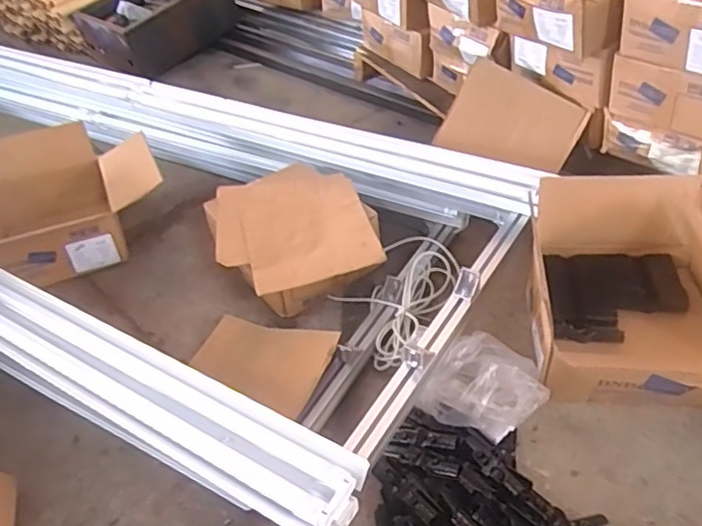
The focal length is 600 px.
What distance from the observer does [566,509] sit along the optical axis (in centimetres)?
89.9

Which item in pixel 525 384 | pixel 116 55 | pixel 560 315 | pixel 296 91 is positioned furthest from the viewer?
pixel 116 55

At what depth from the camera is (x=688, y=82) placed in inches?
45.35

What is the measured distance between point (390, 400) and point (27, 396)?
79.4 centimetres

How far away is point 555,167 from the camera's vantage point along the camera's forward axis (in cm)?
137.4

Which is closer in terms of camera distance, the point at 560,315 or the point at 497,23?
the point at 560,315

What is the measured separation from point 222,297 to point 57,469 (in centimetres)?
46.0

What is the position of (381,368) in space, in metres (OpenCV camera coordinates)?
(0.059, 0.201, 1.152)

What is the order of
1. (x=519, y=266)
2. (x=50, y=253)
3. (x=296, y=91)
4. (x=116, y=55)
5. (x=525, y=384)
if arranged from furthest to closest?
(x=116, y=55), (x=296, y=91), (x=50, y=253), (x=519, y=266), (x=525, y=384)

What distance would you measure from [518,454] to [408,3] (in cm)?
128.9

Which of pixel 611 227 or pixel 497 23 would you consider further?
pixel 497 23

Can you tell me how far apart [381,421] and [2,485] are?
655 millimetres

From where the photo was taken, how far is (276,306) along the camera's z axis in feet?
4.134

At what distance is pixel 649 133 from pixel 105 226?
1.236 metres

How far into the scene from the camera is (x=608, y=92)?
1.319 meters

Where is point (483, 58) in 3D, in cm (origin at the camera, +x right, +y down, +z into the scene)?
(32.5, -50.3, 147.3)

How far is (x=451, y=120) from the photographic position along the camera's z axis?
4.861 feet

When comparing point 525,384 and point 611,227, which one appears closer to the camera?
point 525,384

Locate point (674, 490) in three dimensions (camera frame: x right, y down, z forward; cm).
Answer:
(49.6, 34.9, 90.4)

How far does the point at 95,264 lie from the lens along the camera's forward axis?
147.4 cm

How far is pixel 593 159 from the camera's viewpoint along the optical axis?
1.555 meters

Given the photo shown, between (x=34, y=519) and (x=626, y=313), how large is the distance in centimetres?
108.1

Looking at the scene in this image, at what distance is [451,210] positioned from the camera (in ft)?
4.483
